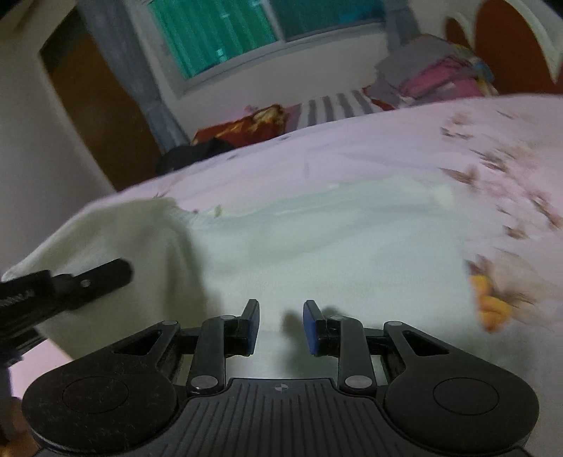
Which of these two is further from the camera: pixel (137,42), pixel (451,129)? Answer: pixel (137,42)
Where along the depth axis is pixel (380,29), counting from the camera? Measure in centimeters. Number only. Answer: 122
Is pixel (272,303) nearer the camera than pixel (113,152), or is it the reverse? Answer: pixel (272,303)
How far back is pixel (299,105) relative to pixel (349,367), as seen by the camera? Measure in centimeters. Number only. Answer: 154
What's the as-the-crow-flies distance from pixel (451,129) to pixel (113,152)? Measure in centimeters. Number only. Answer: 261
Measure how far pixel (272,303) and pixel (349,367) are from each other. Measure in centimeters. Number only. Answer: 15
